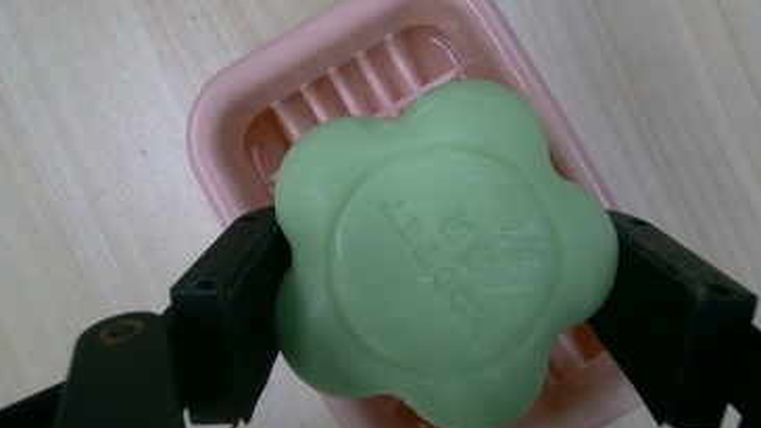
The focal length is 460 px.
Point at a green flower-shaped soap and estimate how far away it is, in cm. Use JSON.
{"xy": [455, 247], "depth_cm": 7.1}
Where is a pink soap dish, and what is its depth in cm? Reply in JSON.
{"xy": [418, 34], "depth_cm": 11.6}
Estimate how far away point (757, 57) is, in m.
0.141
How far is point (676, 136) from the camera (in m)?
0.142
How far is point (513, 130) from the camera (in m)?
0.074
